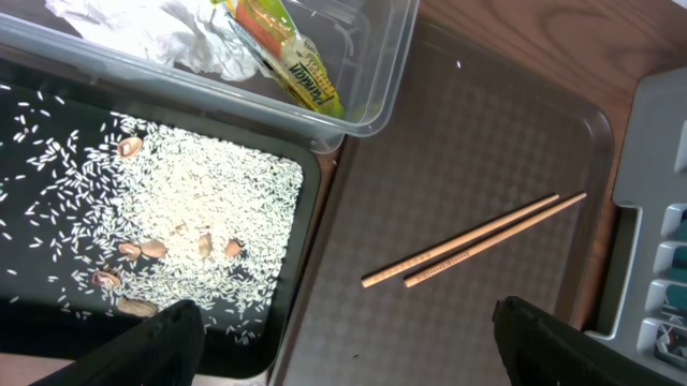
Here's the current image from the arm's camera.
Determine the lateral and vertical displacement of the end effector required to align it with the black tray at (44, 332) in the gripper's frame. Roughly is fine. The lateral and vertical move bringing the gripper in line with the black tray at (44, 332) is 22 centimetres to the left and 13 centimetres down.
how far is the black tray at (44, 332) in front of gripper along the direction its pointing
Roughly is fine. The gripper's remaining advance to be level with the black tray at (44, 332) is 11 centimetres.
